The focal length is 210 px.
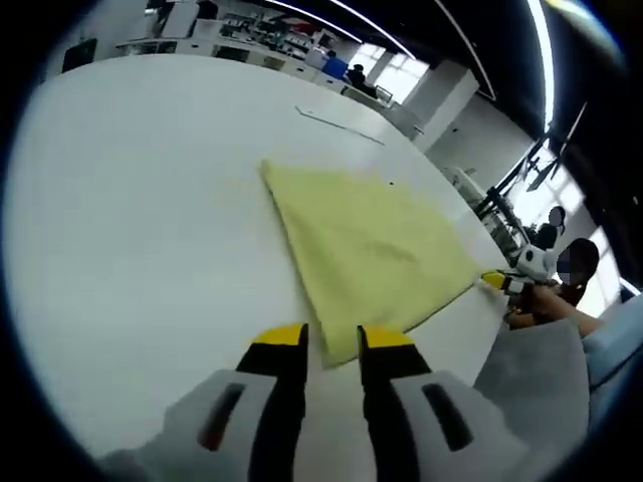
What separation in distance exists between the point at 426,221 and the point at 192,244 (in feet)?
1.201

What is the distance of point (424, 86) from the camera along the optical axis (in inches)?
136.07

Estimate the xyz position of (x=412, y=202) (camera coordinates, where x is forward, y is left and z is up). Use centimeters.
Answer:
(39.1, -15.9, 6.3)

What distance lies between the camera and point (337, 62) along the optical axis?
77.37 inches

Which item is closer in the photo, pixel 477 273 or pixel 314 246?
pixel 314 246

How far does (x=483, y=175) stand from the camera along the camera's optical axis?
366.7cm

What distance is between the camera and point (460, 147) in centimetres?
398.9

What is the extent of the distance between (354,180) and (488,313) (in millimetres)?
348

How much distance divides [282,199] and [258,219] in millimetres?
38

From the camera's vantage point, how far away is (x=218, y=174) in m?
0.190

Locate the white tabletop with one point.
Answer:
(130,211)

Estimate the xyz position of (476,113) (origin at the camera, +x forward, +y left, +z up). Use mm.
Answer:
(3510, -3440, 2857)

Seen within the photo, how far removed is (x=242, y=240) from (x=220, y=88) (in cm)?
41.6

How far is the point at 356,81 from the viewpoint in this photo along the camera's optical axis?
2.269m

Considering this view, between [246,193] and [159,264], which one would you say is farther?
[246,193]

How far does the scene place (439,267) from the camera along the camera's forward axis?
28.7cm

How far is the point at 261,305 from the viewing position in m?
0.136

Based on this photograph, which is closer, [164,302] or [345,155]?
[164,302]
